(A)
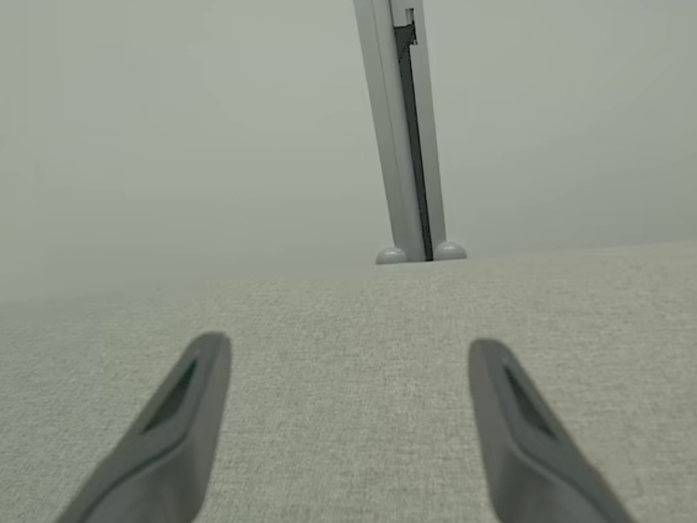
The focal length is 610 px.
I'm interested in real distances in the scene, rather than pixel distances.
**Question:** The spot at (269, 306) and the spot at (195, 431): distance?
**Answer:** 13.0 in

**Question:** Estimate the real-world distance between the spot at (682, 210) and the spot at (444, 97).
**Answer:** 11.2 in

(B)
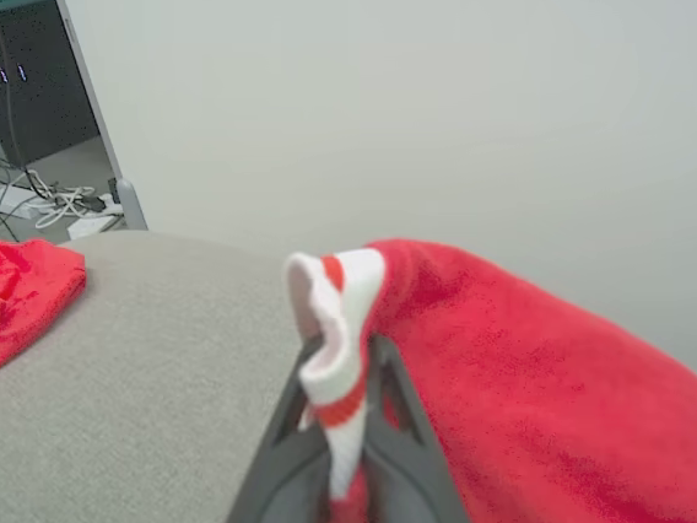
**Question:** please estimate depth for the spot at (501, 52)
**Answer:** 23.3 in

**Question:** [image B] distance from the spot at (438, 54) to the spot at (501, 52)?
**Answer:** 2.7 in

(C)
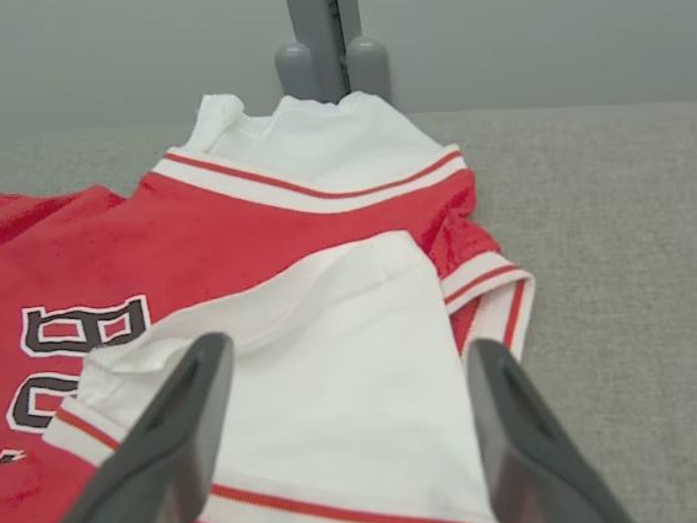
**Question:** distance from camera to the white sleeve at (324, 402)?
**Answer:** 8.0 in

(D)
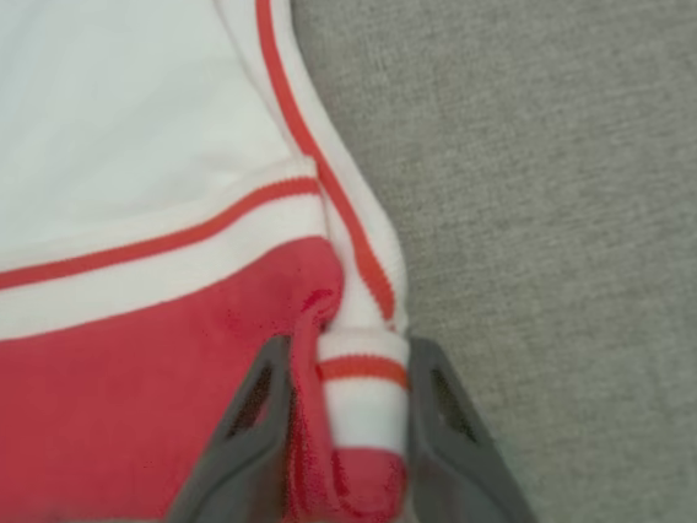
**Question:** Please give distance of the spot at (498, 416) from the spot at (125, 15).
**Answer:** 4.9 in

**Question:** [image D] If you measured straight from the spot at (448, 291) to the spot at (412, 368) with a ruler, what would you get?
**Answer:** 1.4 in

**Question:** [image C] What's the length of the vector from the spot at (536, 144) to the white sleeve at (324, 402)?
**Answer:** 7.0 in

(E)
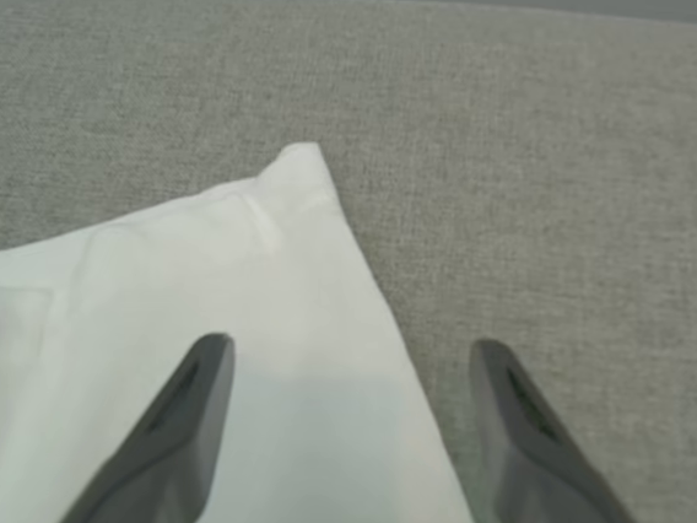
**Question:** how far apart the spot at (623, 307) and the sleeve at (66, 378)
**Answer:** 4.9 in

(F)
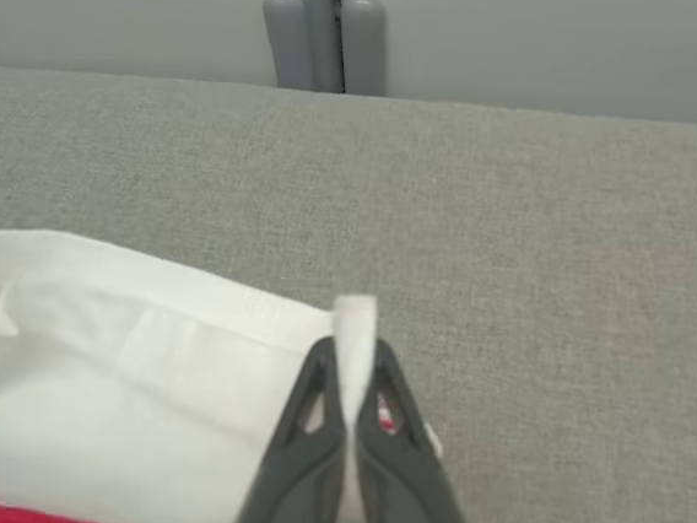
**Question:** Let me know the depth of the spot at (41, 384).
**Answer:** 4.9 in

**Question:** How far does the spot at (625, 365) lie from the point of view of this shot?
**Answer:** 7.8 in

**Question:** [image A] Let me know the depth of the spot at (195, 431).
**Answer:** 3.3 in

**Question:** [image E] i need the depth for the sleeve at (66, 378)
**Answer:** 5.0 in

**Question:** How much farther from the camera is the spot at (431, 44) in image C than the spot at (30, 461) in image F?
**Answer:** 17.8 in

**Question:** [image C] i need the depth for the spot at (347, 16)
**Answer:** 22.3 in

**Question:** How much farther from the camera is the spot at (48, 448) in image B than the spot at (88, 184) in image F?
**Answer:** 2.0 in

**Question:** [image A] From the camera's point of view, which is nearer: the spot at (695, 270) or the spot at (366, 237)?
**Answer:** The spot at (695, 270)

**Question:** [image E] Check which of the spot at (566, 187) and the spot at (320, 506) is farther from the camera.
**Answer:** The spot at (566, 187)

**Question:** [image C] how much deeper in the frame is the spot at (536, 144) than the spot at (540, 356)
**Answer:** 3.4 in

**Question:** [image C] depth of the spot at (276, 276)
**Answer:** 9.5 in

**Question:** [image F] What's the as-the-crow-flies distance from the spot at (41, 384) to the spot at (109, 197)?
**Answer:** 5.9 in

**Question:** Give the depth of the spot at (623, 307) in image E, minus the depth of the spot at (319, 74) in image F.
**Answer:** -18.0 in

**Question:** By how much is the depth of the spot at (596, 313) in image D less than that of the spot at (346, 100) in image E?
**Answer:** 1.7 in

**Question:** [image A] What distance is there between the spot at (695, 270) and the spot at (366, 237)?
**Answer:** 16.8 in

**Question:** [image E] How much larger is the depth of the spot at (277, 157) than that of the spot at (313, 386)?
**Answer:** 1.0 in

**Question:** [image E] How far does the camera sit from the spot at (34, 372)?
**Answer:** 5.0 in

